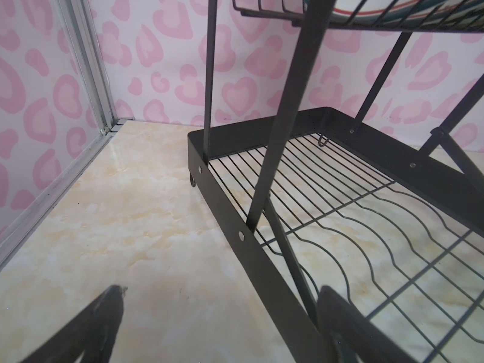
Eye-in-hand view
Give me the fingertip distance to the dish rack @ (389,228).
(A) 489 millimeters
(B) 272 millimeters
B
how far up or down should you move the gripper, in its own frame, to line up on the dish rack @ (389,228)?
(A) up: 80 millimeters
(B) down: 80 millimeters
B
